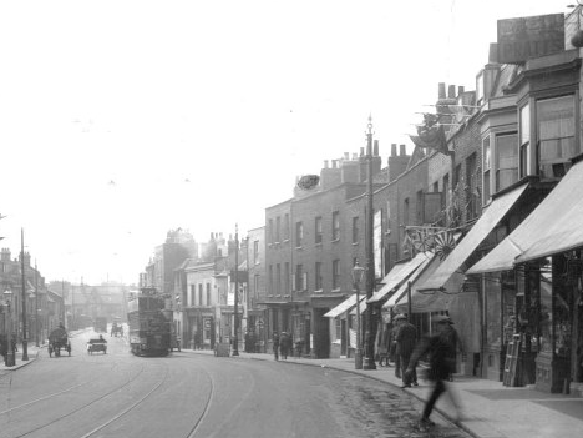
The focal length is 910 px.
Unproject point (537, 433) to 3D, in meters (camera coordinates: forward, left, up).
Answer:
(12.71, -3.39, -2.96)

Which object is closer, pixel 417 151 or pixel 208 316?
pixel 417 151

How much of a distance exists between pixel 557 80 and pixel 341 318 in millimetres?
28692

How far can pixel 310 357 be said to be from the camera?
2020 inches

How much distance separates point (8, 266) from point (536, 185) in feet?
153

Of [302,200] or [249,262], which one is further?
[249,262]

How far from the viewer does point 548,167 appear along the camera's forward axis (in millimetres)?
21442

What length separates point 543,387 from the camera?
64.8 feet

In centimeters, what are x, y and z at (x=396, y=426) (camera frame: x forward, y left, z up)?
(1476, -169, -333)

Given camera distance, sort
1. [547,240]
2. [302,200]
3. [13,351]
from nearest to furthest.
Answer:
[547,240]
[13,351]
[302,200]

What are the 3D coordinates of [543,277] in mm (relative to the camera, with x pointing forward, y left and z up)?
(20140, -5510, -1280)

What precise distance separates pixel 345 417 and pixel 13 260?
5180 cm

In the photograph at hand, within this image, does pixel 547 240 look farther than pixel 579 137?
No

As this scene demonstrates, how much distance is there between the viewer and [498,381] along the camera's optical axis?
23.6 m

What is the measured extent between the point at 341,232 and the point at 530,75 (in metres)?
29.1

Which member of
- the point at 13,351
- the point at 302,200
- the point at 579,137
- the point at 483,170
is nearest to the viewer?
the point at 579,137

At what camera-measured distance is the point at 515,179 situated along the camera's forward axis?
2451 centimetres

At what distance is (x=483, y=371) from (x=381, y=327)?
1483cm

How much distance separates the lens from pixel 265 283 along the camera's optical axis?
6291cm

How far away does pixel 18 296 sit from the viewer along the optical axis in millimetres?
67817

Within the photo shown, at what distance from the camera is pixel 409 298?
86.1ft

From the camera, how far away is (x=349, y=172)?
172ft

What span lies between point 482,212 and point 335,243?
2507 centimetres
